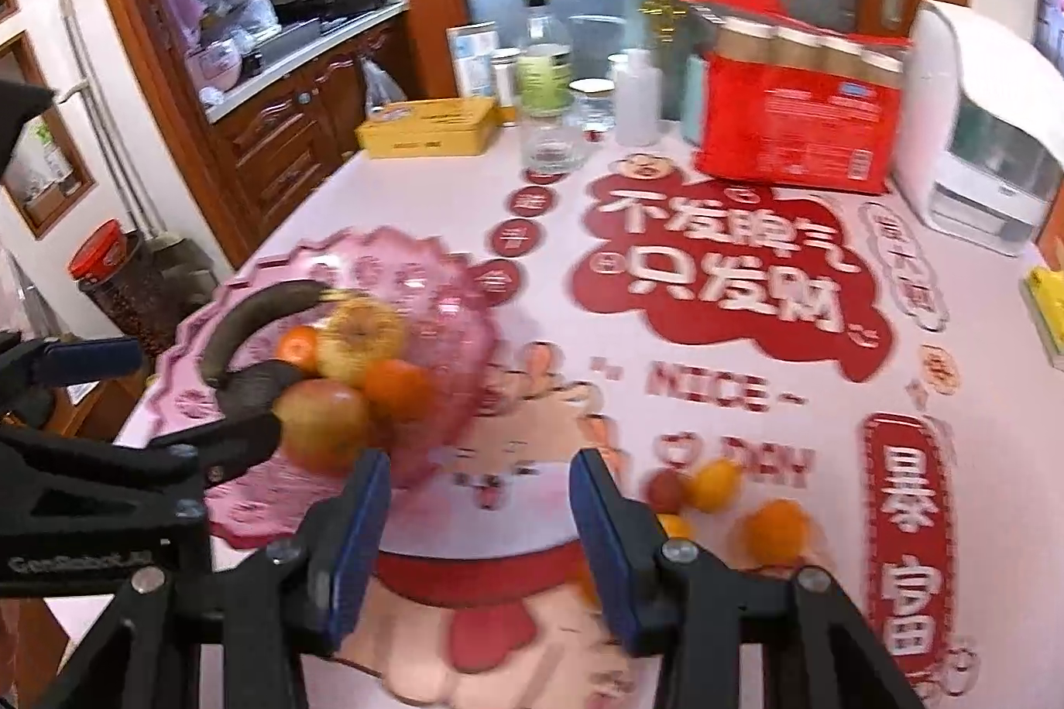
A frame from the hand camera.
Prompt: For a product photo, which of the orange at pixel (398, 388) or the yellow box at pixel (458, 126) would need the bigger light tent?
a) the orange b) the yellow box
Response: b) the yellow box

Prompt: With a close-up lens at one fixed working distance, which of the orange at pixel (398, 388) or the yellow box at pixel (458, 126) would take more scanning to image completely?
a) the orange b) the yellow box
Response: b) the yellow box

